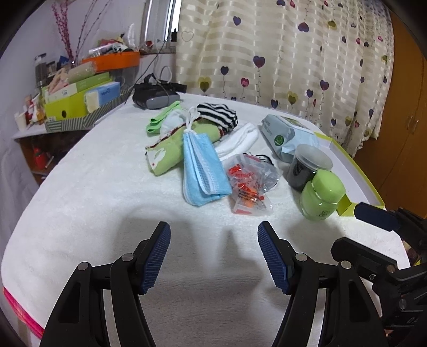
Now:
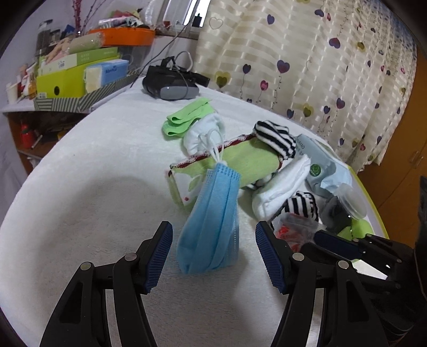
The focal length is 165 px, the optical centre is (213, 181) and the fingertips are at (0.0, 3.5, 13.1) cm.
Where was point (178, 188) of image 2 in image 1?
[149, 159]
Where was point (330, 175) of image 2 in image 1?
[289, 140]
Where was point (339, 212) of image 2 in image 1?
[301, 170]
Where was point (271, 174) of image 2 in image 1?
[217, 142]
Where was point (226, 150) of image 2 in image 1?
[180, 130]
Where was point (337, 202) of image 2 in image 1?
[296, 161]
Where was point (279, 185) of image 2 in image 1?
[220, 146]
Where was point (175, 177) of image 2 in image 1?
[148, 153]
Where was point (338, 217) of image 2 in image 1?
[301, 174]
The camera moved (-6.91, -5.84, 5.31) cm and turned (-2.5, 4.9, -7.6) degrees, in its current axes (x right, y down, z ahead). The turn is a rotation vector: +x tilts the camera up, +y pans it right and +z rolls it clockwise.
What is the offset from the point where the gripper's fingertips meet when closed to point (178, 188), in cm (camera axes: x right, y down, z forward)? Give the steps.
In image 1: (149, 159)
Lens distortion: small
Corrected for the turn = (149, 159) rotated by (2.5, -4.9, 7.6) degrees = (136, 141)
Parallax in y = 141 − 188 = -47 px
Pixels from centre = 141 − 181 = -40 px
Depth = (focal length × move down − pixels from centre × move ahead) ÷ parallax = (165 × (-5.84) − (-40) × 5.31) ÷ (-47) = (-963.6 − (-212.4)) ÷ (-47) = -751.2 ÷ (-47) = 16.0 cm
Right of the camera = (x − centre x) × depth ÷ focal length = (178 − 213) × 16.0 ÷ 165 = -3.4 cm
Down from the camera = (y − centre y) × depth ÷ focal length = (188 − 181) × 16.0 ÷ 165 = 0.7 cm
From the fingertips = (right, down, depth) − fingertips = (-3.4, 0.7, 16.0) − (0.0, 3.5, 13.1) = (-3.4, -2.8, 2.9) cm
Between the fingers? no
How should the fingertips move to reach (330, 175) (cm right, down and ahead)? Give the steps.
In image 1: (289, 140)
Lens distortion: too large to triangulate
Depth ≈ 22.4 cm
Right of the camera ≈ 19.5 cm
Down from the camera ≈ -1.0 cm
From the fingertips = (right, down, depth) − fingertips = (19.5, -1.0, 22.4) − (0.0, 3.5, 13.1) = (19.5, -4.5, 9.3) cm
Between the fingers? no
